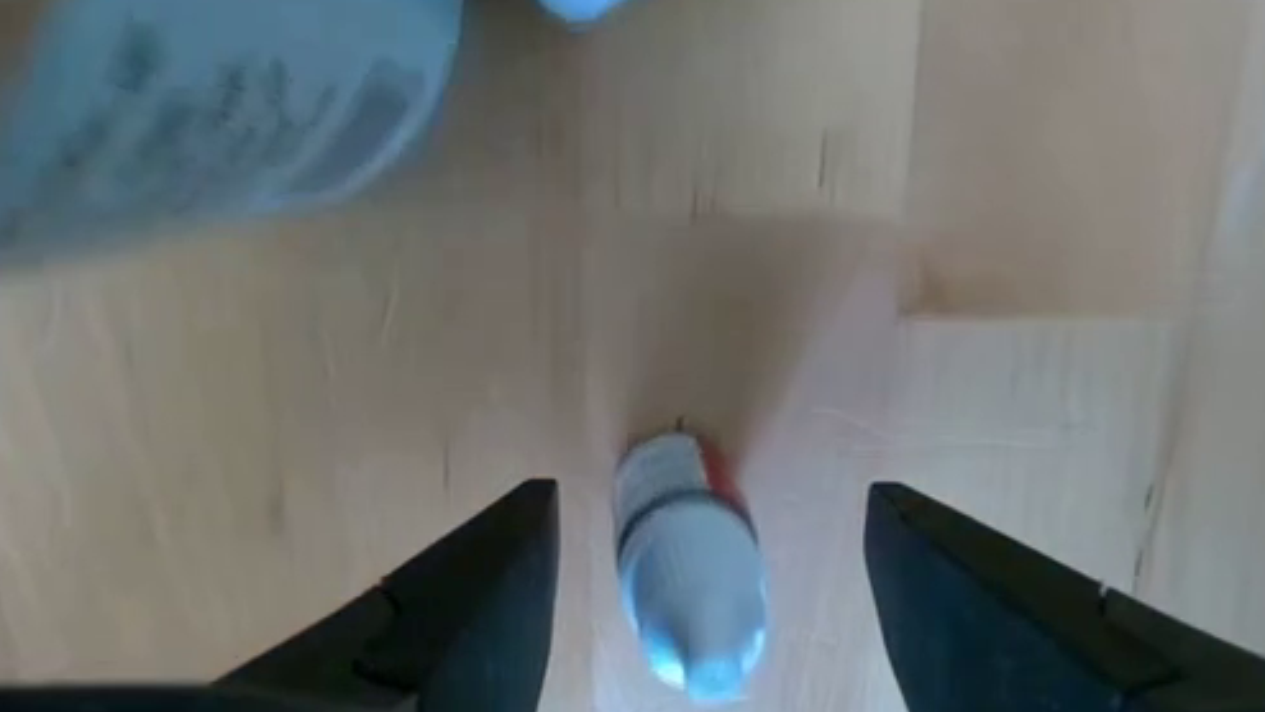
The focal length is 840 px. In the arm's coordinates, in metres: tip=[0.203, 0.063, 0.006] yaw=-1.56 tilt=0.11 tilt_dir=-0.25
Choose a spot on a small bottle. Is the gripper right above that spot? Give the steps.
Small bottle: pixel (687, 564)
Where the gripper would land: (725, 518)
Error right in the image ≈ -0.005 m
Error up in the image ≈ -0.001 m
Image right, in the arm's axes = (cos(yaw), sin(yaw)) = (cos(-1.56), sin(-1.56)) = (0.011, -1.000)
Image up, in the arm's axes = (-sin(yaw), cos(yaw)) = (1.000, 0.011)
Move = error right * image right + error up * image up = -0.005 * (0.011, -1.000) + (-0.001) * (1.000, 0.011) = (-0.001, 0.005) m
Target = tip + move = (0.203, 0.063) + (-0.001, 0.005) = (0.202, 0.068) m
Distance to move = sqrt((-0.001)^2 + 0.005^2) = 0.005 m
Lined up (within 0.02 m)? 0.005 < 0.02, so yes
